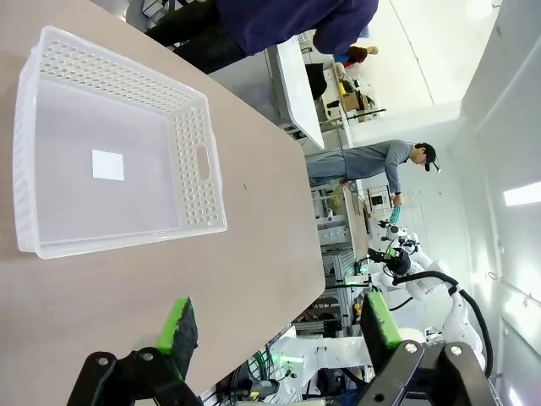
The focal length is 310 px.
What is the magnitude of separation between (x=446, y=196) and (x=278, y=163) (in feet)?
14.106

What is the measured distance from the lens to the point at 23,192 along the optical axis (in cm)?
21.4

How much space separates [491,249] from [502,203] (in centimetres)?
81.5

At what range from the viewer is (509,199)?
288.6 centimetres

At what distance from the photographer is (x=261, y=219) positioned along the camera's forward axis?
3.096 feet

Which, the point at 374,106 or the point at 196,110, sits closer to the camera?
the point at 196,110

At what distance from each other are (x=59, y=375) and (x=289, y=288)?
35.48 inches

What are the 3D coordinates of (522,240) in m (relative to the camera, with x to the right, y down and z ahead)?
(2.987, 0.357, 2.625)

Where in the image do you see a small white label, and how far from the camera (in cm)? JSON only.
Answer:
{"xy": [106, 165], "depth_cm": 38.7}

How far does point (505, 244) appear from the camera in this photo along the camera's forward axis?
10.122 feet

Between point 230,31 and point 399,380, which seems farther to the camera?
point 230,31

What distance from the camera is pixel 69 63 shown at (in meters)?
0.285

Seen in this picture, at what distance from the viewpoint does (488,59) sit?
103.45 inches

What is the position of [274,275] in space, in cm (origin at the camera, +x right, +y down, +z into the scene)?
(3.3, 20.9, 96.0)

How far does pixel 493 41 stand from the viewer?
236.0 cm

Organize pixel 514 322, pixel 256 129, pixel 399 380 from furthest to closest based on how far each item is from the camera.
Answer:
pixel 514 322 > pixel 256 129 > pixel 399 380

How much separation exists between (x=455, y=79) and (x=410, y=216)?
2.261 m

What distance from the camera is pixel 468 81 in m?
3.399
